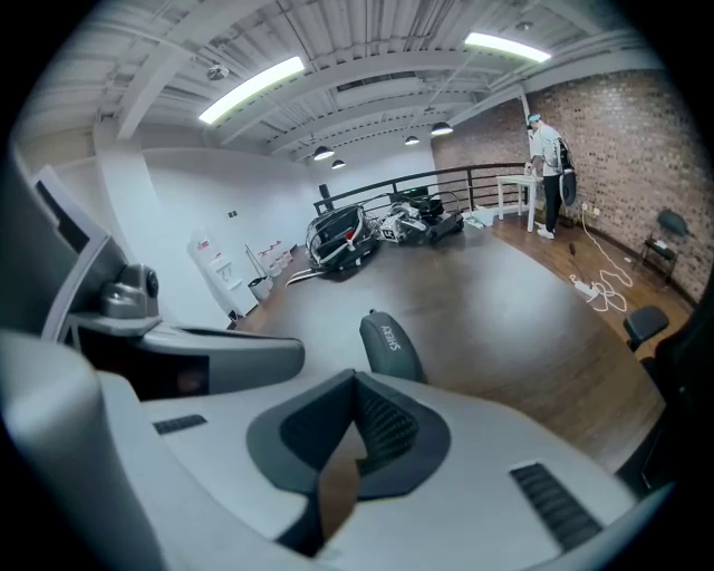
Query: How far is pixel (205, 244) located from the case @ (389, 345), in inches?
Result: approx. 95.4 inches
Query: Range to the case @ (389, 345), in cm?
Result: approx. 22.1 centimeters
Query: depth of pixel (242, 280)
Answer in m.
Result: approx. 2.094 meters
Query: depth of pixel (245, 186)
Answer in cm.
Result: approx. 268.8 centimeters
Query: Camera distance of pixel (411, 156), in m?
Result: approx. 4.989 meters
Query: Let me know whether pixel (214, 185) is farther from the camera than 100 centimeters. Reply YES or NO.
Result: YES
